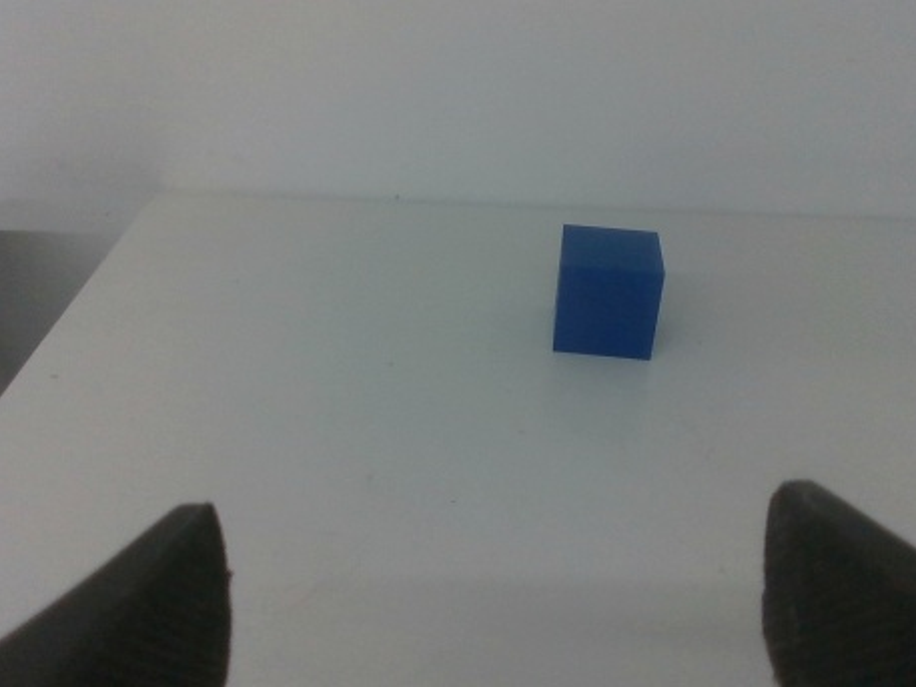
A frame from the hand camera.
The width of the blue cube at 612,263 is 2.0 in.
